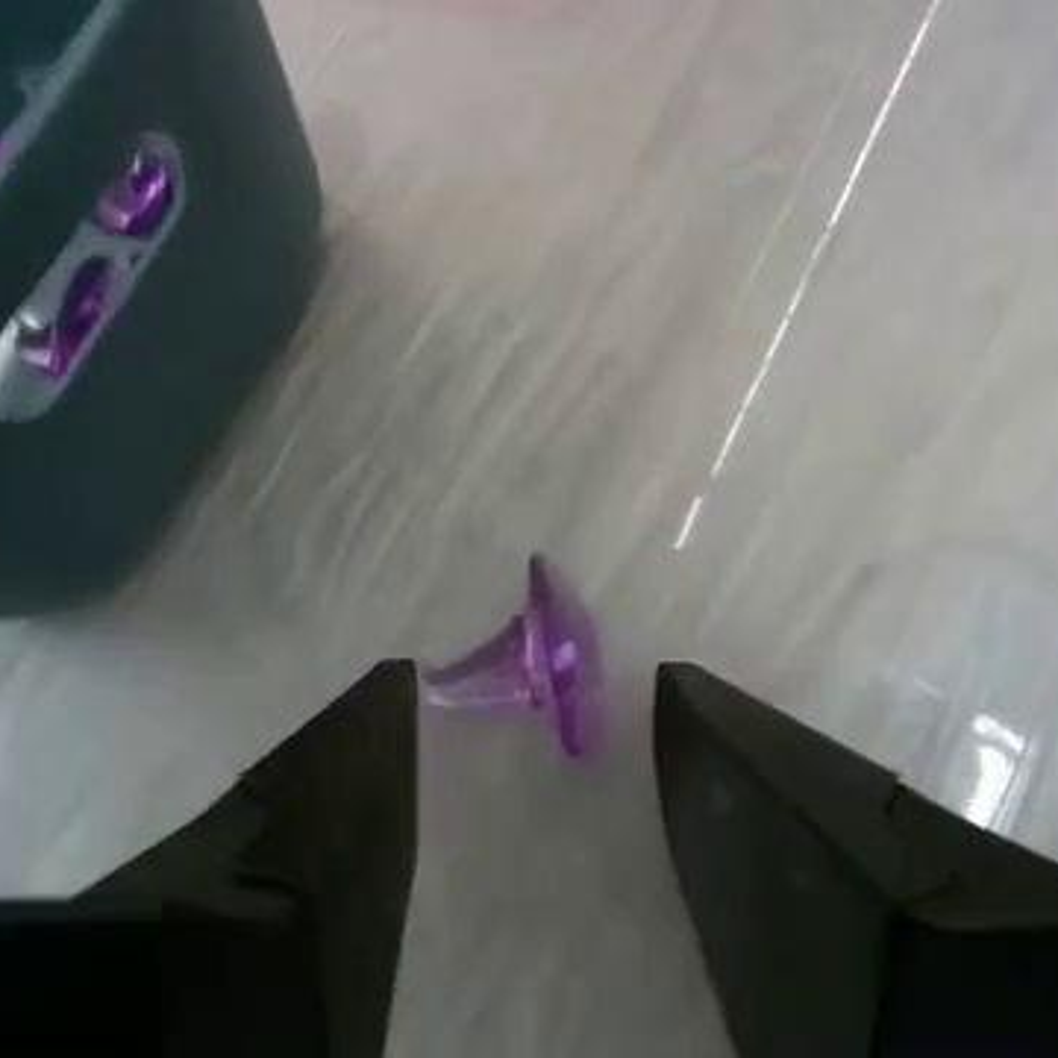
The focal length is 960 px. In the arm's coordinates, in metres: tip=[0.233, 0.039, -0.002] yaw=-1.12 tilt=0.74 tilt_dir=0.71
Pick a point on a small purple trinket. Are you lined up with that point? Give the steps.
Small purple trinket: pixel (530, 662)
Going straight down, the gripper lands at: (546, 711)
Gap right in the picture ≈ -0.002 m
Gap up in the picture ≈ 0.007 m
Picture right, in the arm's axes = (cos(yaw), sin(yaw)) = (cos(-1.12), sin(-1.12)) = (0.436, -0.900)
Picture up, in the arm's axes = (-sin(yaw), cos(yaw)) = (0.900, 0.436)
Move = gap right · picture right + gap up · picture up = -0.002 · (0.436, -0.900) + 0.007 · (0.900, 0.436) = (0.005, 0.005) m
Goal = tip + move = (0.233, 0.039) + (0.005, 0.005) = (0.238, 0.044) m
Length of the move = √(0.005² + 0.005²) = 0.007 m
Lined up (within 0.02 m)? 0.007 < 0.02, so yes
